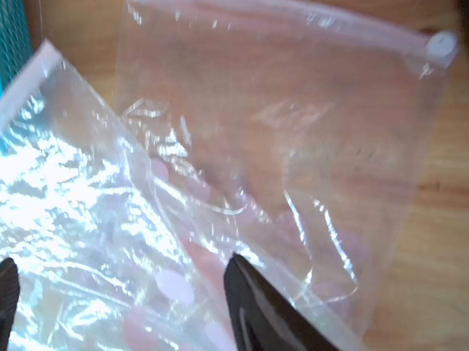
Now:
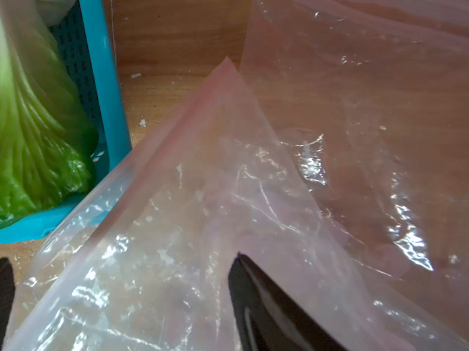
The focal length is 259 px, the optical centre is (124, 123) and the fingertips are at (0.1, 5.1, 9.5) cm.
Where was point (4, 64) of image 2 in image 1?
out of view
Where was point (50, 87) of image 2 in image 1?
out of view
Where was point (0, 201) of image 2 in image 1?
out of view
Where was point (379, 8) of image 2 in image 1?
[212, 6]
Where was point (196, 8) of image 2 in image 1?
[99, 20]
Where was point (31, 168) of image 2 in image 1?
out of view
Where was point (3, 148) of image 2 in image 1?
out of view
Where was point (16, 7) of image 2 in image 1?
out of view
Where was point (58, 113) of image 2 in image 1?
out of view
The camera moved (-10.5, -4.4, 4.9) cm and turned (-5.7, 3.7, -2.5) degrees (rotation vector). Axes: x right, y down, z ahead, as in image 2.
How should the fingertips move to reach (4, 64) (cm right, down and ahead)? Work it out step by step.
Match in image 1: out of view, so can't triangulate
Depth ~ 14.0 cm
Right of the camera ~ -6.5 cm
Down from the camera ~ -3.0 cm
From the fingertips = (right, down, depth) - fingertips = (-6.5, -3.0, 14.0) - (0.1, 5.1, 9.5) = (-6.6, -8.1, 4.5) cm
Between the fingers? no
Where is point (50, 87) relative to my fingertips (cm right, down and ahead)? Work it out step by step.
Match in image 1: out of view, so can't triangulate
Depth ~ 15.7 cm
Right of the camera ~ -4.5 cm
Down from the camera ~ -2.0 cm
From the fingertips = (right, down, depth) - fingertips = (-4.5, -2.0, 15.7) - (0.1, 5.1, 9.5) = (-4.6, -7.1, 6.2) cm
Between the fingers? no
